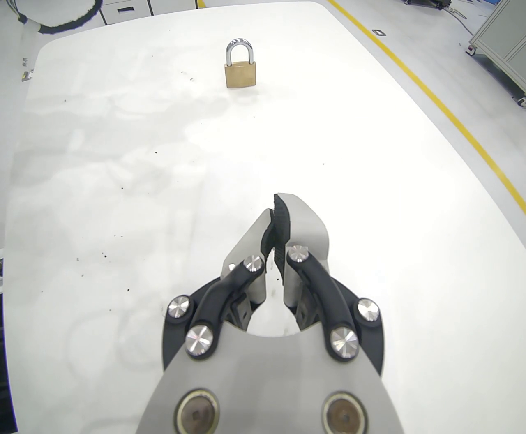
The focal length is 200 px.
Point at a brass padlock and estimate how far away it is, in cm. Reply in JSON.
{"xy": [240, 74], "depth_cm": 28.2}
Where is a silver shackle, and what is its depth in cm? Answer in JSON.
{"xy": [238, 41], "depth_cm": 24.4}
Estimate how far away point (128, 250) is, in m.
0.187
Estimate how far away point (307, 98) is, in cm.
30.4
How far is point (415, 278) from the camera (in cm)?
20.2
